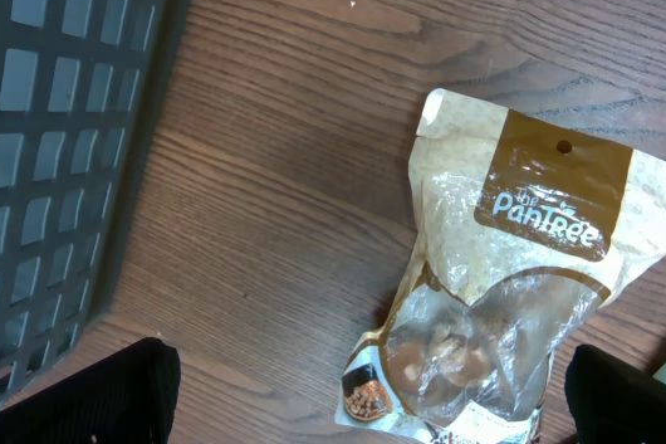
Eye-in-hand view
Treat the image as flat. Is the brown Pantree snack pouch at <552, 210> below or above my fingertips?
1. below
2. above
2
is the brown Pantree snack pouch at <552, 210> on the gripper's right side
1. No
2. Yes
2
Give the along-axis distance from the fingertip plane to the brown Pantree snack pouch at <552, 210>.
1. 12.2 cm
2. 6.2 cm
1
